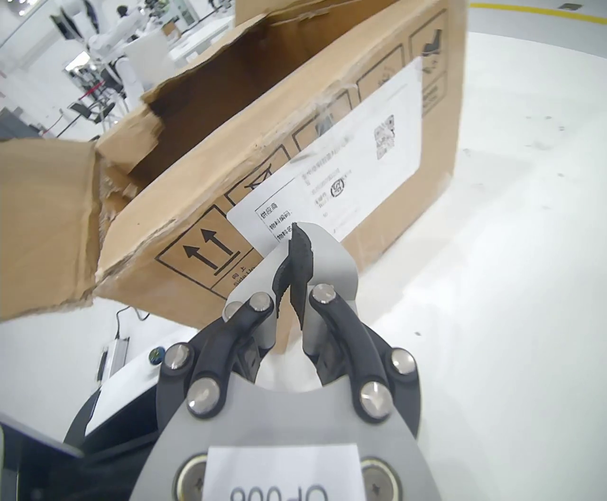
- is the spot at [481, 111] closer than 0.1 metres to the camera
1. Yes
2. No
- 2
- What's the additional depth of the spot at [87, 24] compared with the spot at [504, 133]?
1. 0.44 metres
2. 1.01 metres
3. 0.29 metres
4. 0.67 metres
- 2
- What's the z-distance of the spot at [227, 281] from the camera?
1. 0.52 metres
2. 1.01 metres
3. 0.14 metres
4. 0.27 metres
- 3
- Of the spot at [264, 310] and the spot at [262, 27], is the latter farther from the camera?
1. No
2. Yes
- 2
